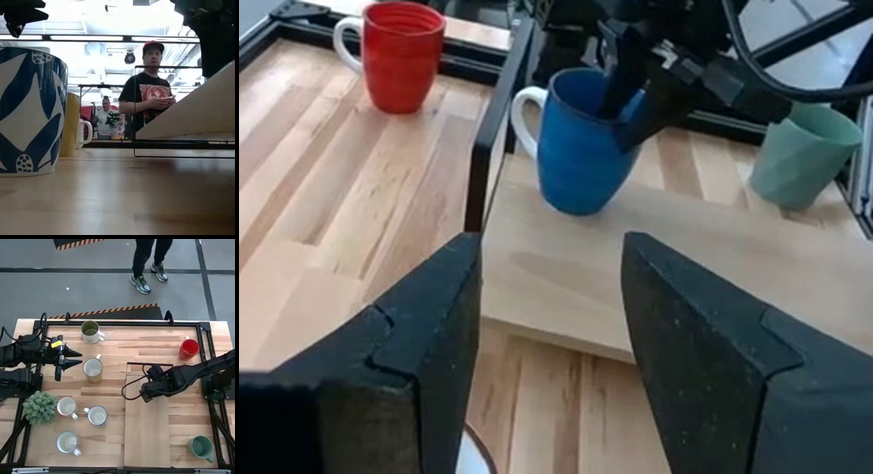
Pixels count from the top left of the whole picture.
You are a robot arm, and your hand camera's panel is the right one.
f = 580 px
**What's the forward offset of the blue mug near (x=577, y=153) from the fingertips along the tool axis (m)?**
0.330 m

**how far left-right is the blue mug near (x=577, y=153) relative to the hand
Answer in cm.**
4.3 cm to the right

